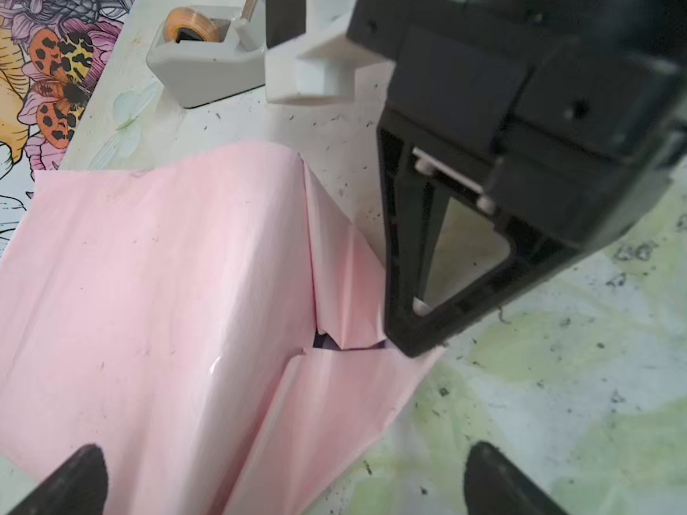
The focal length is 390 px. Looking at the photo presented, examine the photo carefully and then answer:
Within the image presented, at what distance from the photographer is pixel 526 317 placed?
0.547ft

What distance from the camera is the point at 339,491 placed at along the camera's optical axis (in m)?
0.170

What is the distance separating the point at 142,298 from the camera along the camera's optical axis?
141 mm

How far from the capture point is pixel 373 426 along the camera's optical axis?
6.67 inches

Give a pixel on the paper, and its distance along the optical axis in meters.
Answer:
(136,302), 0.142 meters

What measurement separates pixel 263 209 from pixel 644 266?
13.7cm

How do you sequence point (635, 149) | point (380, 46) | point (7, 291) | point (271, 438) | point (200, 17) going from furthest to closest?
point (200, 17) > point (7, 291) > point (271, 438) > point (380, 46) > point (635, 149)

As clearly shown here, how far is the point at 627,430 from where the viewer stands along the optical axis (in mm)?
144

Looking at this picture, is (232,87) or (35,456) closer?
(35,456)

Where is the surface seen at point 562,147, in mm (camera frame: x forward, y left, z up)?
(74, -37, 18)

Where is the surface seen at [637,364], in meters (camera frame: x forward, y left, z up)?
(0.149, -0.096, -0.033)

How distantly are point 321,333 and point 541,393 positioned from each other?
0.082m

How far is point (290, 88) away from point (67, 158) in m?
0.405

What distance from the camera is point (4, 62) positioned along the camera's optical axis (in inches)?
15.75

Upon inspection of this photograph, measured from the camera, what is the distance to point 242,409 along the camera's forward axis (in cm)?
12.4

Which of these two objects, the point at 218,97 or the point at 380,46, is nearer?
the point at 380,46

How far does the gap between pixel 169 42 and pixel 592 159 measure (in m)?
0.317

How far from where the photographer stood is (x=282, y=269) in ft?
0.440
